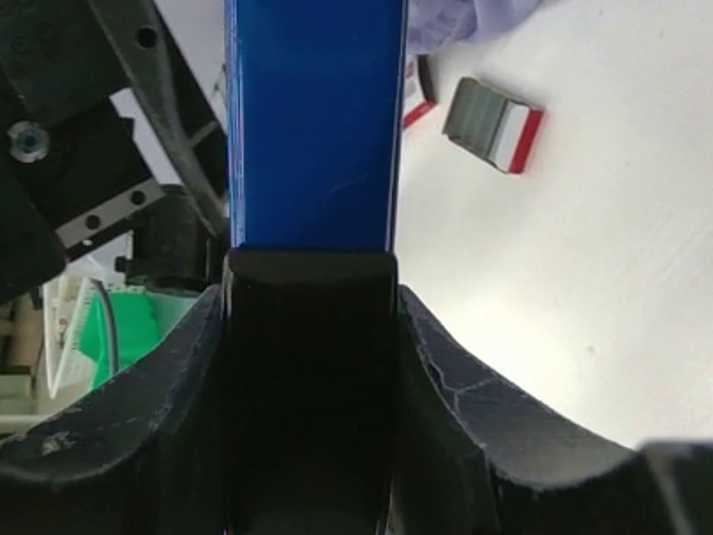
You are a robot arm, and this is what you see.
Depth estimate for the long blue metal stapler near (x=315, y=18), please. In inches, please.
I'd say 3.9 inches.

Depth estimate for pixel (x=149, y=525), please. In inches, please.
I'd say 3.0 inches.

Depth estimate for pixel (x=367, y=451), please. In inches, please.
I'd say 4.7 inches.

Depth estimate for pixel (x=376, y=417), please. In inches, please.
I'd say 4.6 inches.

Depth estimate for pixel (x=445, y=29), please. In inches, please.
I'd say 17.9 inches.

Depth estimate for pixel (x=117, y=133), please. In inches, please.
I'd say 11.7 inches.

